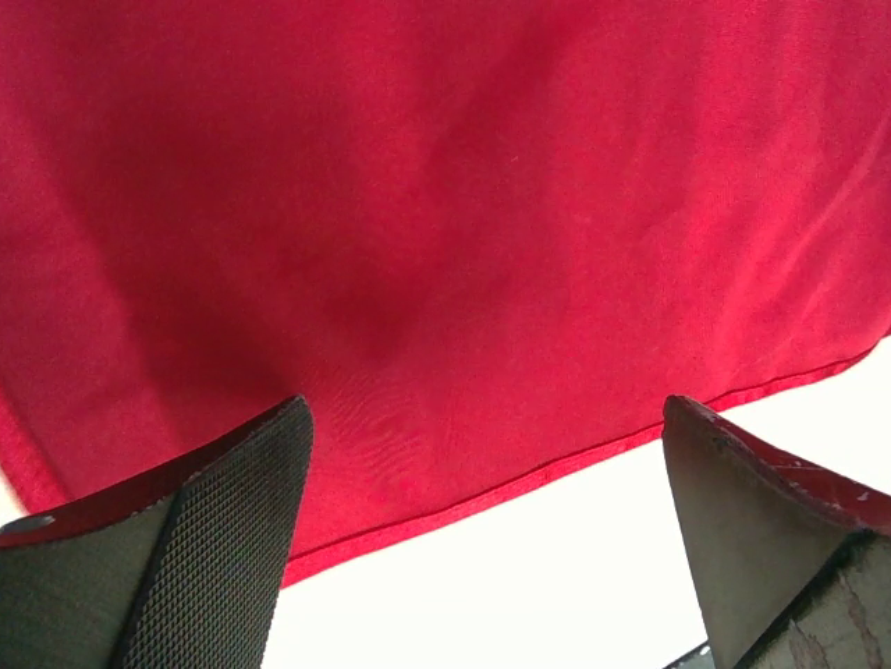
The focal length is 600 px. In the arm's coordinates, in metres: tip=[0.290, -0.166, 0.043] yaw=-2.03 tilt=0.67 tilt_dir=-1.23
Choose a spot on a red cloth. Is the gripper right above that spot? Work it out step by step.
Red cloth: at (479, 219)
Where the gripper would land: (438, 366)
Gap right in the picture: about 0.013 m
Gap up in the picture: about 0.041 m
Picture right, in the arm's axes = (cos(yaw), sin(yaw)) = (cos(-2.03), sin(-2.03)) = (-0.443, -0.896)
Picture up, in the arm's axes = (-sin(yaw), cos(yaw)) = (0.896, -0.443)
Move = gap right * picture right + gap up * picture up = 0.013 * (-0.443, -0.896) + 0.041 * (0.896, -0.443) = (0.031, -0.030) m
Target = tip + move = (0.290, -0.166) + (0.031, -0.030) = (0.321, -0.196) m
Distance to move = sqrt(0.031^2 + (-0.030)^2) = 0.043 m
Lined up (within 0.02 m)? 0.043 >= 0.02, so no
